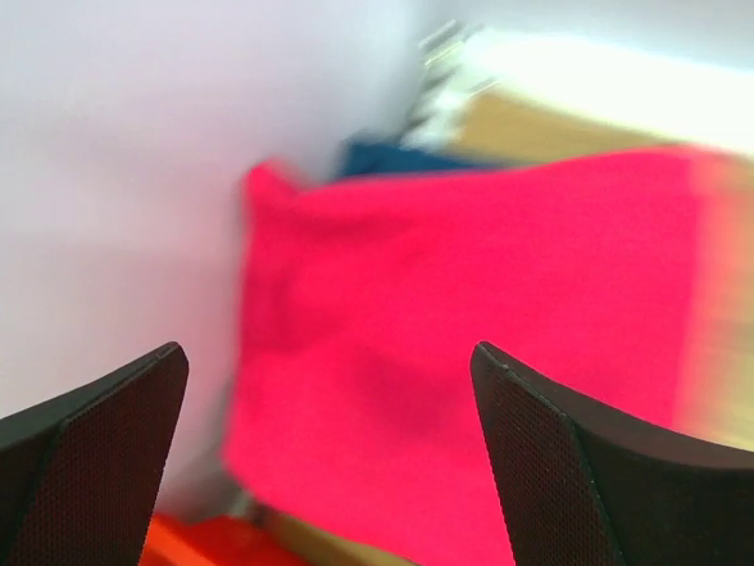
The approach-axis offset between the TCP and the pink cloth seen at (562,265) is 7 centimetres.
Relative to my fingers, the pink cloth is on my right.
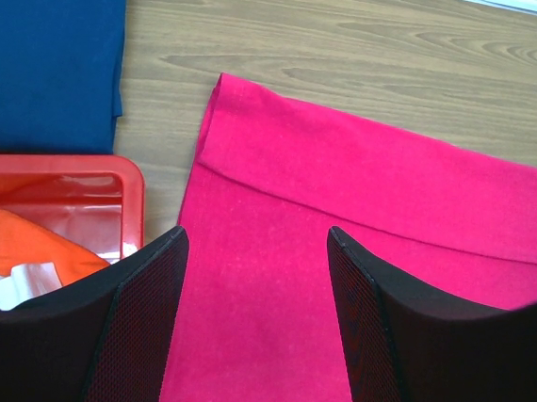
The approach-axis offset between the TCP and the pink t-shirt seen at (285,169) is 16 centimetres.
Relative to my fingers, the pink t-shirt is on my right.
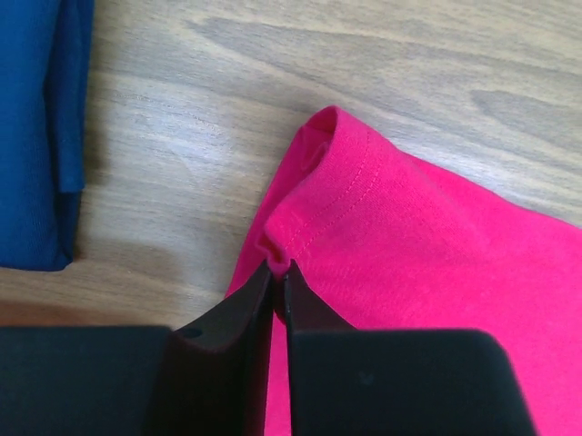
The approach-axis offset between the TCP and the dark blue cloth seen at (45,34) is 3 centimetres.
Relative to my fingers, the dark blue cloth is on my left.
